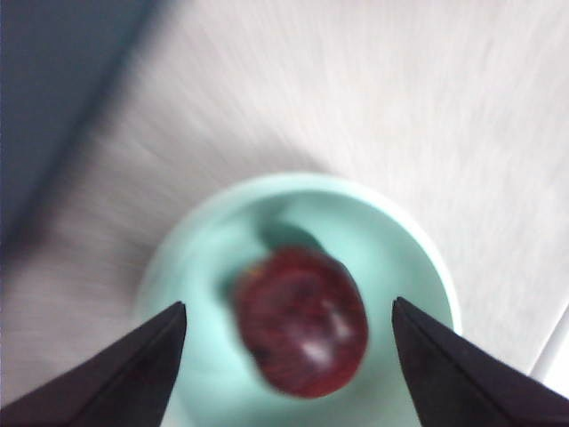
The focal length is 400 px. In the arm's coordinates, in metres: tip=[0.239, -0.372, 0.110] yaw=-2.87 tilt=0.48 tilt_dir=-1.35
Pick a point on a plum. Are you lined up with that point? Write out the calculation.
Plum: at (301, 321)
Spot straight below the gripper: (292, 302)
Error right in the image ≈ 0.003 m
Error up in the image ≈ -0.006 m
Image right, in the arm's axes = (cos(yaw), sin(yaw)) = (cos(-2.87), sin(-2.87)) = (-0.963, -0.268)
Image up, in the arm's axes = (-sin(yaw), cos(yaw)) = (0.268, -0.963)
Move = error right × image right + error up × image up = 0.003 × (-0.963, -0.268) + (-0.006) × (0.268, -0.963) = (-0.004, 0.005) m
New position = tip + move = (0.239, -0.372) + (-0.004, 0.005) = (0.235, -0.367) m
Length of the move = √((-0.004)² + 0.005²) = 0.006 m
Lined up (within 0.02 m)? 0.006 < 0.02, so yes
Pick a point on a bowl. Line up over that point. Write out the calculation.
Bowl: at (404, 241)
Spot straight below the gripper: (292, 302)
Error right in the image ≈ 0.045 m
Error up in the image ≈ 0.023 m
Image right, in the arm's axes = (cos(yaw), sin(yaw)) = (cos(-2.87), sin(-2.87)) = (-0.963, -0.268)
Image up, in the arm's axes = (-sin(yaw), cos(yaw)) = (0.268, -0.963)
Move = error right × image right + error up × image up = 0.045 × (-0.963, -0.268) + 0.023 × (0.268, -0.963) = (-0.037, -0.034) m
New position = tip + move = (0.239, -0.372) + (-0.037, -0.034) = (0.202, -0.406) m
Length of the move = √((-0.037)² + (-0.034)²) = 0.050 m
Already lined up (within 0.02 m)? 0.050 ≥ 0.02, so no
